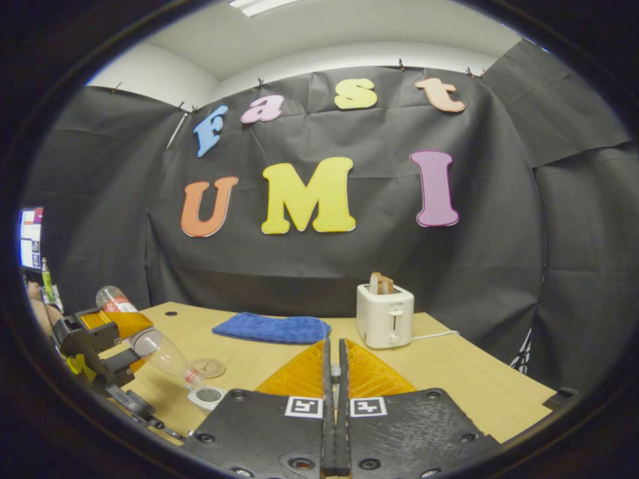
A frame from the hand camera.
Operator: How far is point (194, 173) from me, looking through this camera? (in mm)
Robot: About 959 millimeters
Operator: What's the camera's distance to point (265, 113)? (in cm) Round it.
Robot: About 94 centimeters
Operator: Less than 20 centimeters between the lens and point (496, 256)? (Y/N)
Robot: N
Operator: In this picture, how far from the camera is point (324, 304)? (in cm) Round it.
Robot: About 73 centimeters
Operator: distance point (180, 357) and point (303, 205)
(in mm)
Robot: About 679 millimeters
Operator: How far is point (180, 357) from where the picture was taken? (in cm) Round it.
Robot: About 38 centimeters
